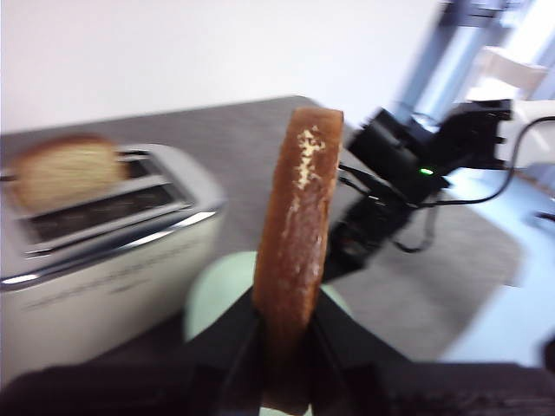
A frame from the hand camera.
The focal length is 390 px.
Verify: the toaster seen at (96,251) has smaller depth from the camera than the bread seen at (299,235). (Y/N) N
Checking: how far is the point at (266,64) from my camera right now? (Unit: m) Somewhere near 1.078m.
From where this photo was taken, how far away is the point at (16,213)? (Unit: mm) Somewhere near 348mm.
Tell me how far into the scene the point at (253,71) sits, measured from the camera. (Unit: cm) 106.2cm.
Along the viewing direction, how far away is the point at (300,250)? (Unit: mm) Estimated at 96mm.
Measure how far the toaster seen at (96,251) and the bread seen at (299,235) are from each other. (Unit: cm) Roughly 29.6cm in a straight line.
